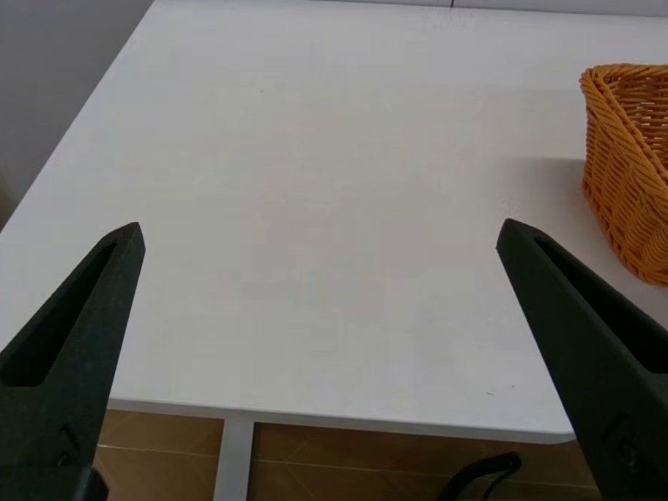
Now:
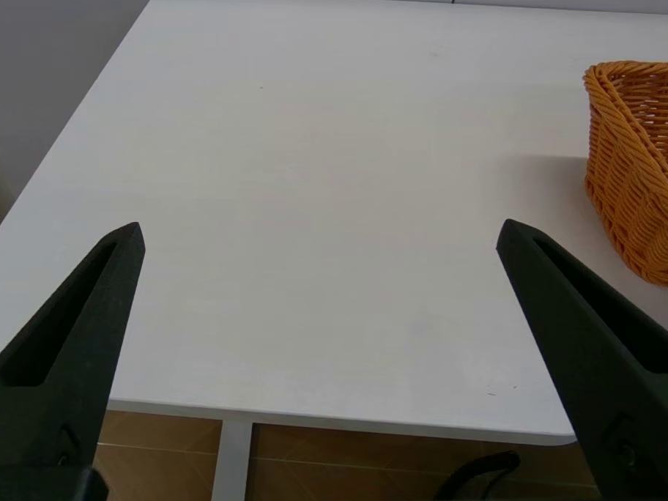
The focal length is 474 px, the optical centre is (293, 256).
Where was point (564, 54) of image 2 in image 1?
[562, 57]
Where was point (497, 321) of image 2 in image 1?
[496, 322]
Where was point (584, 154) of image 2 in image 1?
[581, 156]
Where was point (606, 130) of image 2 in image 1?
[602, 132]
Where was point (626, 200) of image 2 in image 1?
[623, 201]
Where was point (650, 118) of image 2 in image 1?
[646, 120]
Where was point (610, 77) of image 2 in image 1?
[606, 79]
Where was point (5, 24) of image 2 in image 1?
[8, 29]
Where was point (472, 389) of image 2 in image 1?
[471, 388]
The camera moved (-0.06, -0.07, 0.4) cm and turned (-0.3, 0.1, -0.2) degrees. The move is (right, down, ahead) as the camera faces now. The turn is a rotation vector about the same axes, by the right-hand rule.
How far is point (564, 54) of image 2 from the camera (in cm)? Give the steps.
Same point in image 1: (562, 57)
Lens distortion: small
With the camera's turn undone = (562, 57) rotated by (0.3, -0.1, 0.2) degrees = (562, 55)
Parallax in x = 562 − 564 = -2 px, too small to triangulate
Depth ≈ 56.3 cm
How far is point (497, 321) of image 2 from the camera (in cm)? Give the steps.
Same point in image 1: (496, 322)
Lens distortion: small
With the camera's turn undone = (496, 322) rotated by (0.3, -0.1, 0.2) degrees = (495, 320)
Parallax in x = 495 − 497 = -2 px, too small to triangulate
Depth ≈ 31.6 cm
